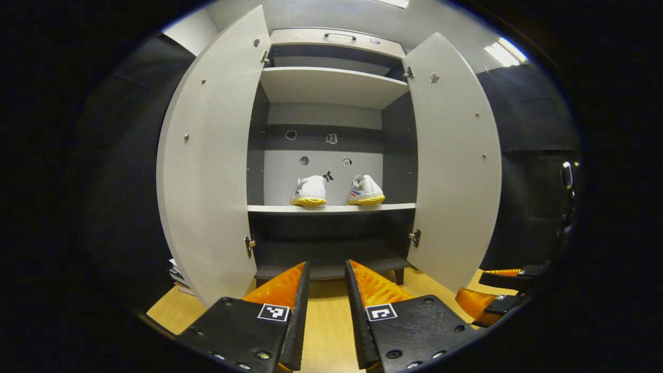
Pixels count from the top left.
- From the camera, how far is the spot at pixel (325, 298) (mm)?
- 434 mm.
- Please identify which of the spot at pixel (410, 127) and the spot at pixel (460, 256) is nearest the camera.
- The spot at pixel (460, 256).
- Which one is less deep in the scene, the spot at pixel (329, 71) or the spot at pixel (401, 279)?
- The spot at pixel (329, 71).
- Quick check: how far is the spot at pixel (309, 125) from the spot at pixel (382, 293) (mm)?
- 669 mm.
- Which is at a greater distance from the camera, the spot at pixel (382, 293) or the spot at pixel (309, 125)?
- The spot at pixel (309, 125).
